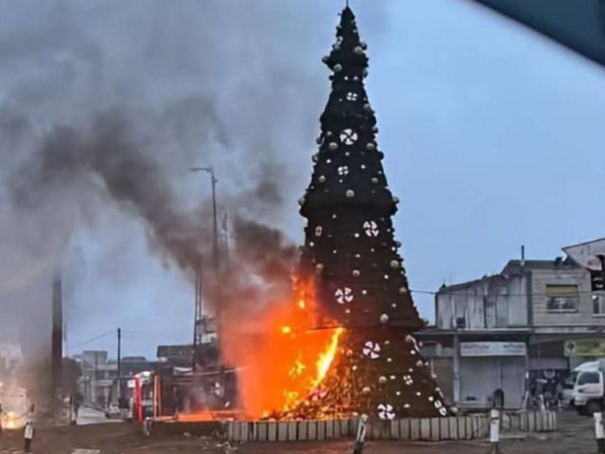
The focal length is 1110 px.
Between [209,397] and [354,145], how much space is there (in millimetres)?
11896

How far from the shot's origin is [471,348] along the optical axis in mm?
54029

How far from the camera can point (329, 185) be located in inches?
779

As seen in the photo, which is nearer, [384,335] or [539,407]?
[384,335]

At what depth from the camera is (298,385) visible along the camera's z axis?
768 inches

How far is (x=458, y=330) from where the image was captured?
55.4 metres

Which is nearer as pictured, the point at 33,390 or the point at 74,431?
the point at 74,431

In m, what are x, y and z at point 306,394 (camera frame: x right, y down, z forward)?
(0.07, 2.85, 18.93)

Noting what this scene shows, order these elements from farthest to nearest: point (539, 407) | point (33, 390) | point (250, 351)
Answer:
point (33, 390), point (539, 407), point (250, 351)

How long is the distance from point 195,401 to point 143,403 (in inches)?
57.4

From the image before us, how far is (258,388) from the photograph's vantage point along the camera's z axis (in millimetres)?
21992

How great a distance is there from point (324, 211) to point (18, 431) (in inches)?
412

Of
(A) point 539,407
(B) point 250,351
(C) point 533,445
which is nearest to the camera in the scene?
(C) point 533,445

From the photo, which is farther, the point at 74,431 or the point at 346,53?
the point at 74,431

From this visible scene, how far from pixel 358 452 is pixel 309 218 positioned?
6.68 metres

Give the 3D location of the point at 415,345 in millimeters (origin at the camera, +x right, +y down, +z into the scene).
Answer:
(2005, 2100, 19645)

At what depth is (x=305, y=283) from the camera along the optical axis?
19915mm

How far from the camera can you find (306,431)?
17443 millimetres

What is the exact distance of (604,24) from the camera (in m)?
3.40

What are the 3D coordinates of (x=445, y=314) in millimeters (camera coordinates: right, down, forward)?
(7861, 4786, 60704)

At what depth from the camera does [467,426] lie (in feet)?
59.7

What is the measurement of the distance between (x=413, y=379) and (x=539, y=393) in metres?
29.5

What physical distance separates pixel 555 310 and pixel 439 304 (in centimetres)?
837
